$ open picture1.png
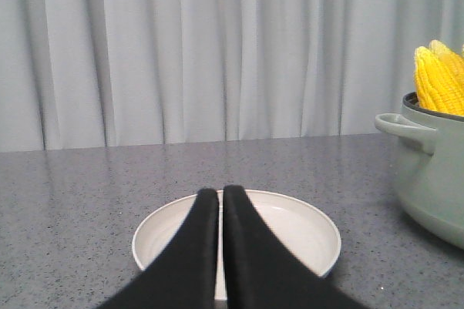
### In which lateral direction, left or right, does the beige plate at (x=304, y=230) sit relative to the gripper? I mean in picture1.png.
right

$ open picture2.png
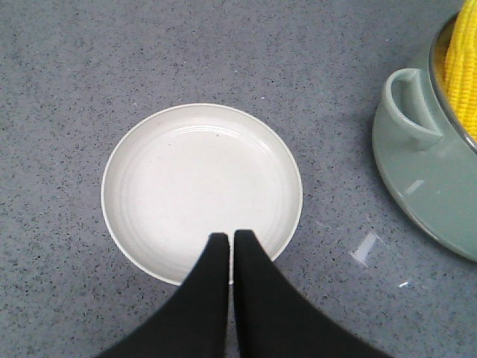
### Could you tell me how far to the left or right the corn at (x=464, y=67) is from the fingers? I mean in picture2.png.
right by 7.9 inches

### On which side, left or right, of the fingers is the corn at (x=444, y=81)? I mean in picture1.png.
right

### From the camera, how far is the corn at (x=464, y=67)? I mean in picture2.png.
about 12.5 inches

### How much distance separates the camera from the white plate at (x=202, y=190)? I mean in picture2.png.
about 14.8 inches

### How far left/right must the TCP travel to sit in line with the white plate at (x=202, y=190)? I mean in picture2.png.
left by 1.0 inches

